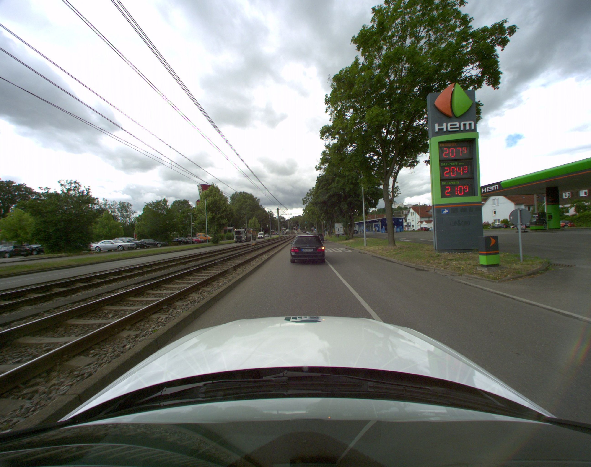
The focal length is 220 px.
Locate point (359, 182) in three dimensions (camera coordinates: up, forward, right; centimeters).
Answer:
(352, 1604, 437)

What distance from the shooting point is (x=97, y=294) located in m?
5.61

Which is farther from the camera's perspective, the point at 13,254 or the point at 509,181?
the point at 13,254

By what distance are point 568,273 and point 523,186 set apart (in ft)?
72.9

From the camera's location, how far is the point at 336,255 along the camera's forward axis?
15.0 meters

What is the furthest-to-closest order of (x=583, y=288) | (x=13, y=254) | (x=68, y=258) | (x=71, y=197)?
(x=13, y=254)
(x=71, y=197)
(x=68, y=258)
(x=583, y=288)

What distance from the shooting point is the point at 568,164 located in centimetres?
1745

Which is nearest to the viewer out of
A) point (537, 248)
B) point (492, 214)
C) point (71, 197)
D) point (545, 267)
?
point (545, 267)

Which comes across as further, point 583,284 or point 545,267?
point 545,267

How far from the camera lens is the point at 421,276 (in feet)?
23.8

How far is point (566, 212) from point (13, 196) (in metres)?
137

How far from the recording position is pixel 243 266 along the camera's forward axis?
991 cm

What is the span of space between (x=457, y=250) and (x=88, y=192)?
33.0 metres

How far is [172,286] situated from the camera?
6666 millimetres

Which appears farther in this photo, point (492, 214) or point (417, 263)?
point (492, 214)

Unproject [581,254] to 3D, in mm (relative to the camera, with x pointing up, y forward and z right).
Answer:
(-845, 8507, 10866)

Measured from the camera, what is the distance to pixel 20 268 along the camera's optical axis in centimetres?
1341

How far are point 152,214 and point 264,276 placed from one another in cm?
3818

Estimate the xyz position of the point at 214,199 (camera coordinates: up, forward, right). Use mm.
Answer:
(6191, 42765, -16492)

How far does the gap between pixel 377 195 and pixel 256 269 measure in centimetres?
2450

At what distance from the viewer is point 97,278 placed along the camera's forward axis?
8.55 metres

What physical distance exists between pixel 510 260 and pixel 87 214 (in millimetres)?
32418

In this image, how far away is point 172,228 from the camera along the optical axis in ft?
126
